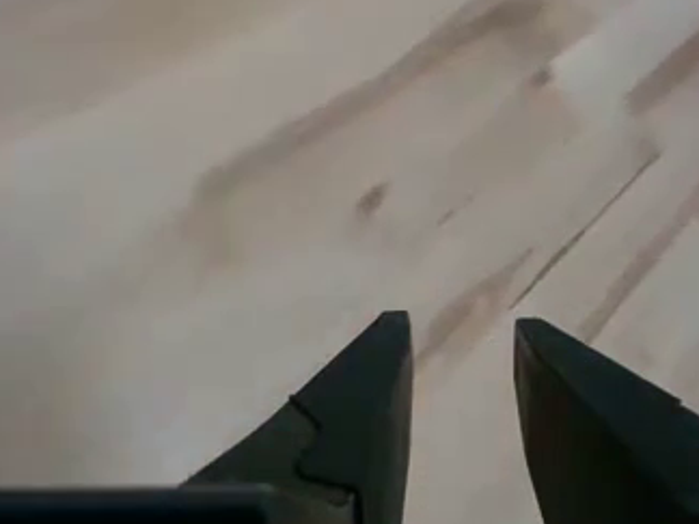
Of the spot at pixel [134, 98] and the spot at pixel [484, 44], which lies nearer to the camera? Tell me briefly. Going with the spot at pixel [134, 98].
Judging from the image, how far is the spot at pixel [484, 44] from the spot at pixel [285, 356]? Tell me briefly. Estimated: 0.227m.
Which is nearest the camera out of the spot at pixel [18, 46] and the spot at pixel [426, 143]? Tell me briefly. I'd say the spot at pixel [18, 46].
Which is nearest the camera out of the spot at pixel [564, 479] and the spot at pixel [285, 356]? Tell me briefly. The spot at pixel [564, 479] is in front.
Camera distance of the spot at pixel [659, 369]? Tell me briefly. Looks like 0.391m.
